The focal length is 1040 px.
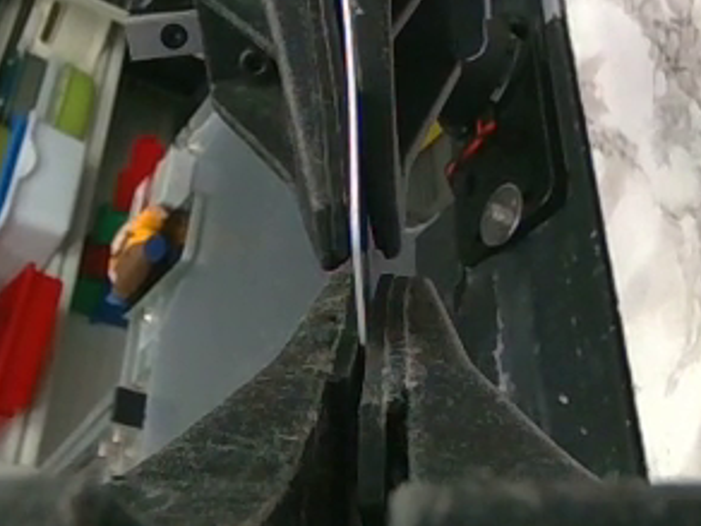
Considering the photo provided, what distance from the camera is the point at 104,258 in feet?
7.671

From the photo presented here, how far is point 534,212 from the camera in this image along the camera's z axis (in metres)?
0.453

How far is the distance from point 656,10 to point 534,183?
3.62 inches

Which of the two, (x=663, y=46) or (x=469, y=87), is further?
(x=469, y=87)

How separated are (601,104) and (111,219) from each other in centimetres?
206.5

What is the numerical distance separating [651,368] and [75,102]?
232.9 cm

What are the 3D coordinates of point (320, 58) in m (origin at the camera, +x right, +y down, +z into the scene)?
(-0.004, -0.032, 0.159)

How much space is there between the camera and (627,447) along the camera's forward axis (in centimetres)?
36.9

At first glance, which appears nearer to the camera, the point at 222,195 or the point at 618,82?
the point at 618,82

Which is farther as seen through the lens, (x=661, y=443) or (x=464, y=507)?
(x=661, y=443)

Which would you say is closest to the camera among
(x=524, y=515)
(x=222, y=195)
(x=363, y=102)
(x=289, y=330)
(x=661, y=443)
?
(x=524, y=515)

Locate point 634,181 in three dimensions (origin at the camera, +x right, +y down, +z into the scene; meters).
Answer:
(0.114, -0.033, 0.408)

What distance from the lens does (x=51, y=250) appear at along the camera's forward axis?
2286mm

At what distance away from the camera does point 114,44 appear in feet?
8.830

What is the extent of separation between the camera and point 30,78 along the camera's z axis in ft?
8.263

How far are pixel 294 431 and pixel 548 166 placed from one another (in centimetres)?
37.9

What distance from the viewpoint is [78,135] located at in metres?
2.473

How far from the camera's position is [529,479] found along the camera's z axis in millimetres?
78

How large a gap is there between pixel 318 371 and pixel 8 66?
258.4 cm

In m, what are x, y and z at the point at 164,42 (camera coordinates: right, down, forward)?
(-0.040, -0.048, 0.227)

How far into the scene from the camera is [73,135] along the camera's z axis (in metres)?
2.464

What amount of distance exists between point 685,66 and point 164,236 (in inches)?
23.24

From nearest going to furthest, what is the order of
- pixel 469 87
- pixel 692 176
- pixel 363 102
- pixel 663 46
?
pixel 363 102
pixel 692 176
pixel 663 46
pixel 469 87
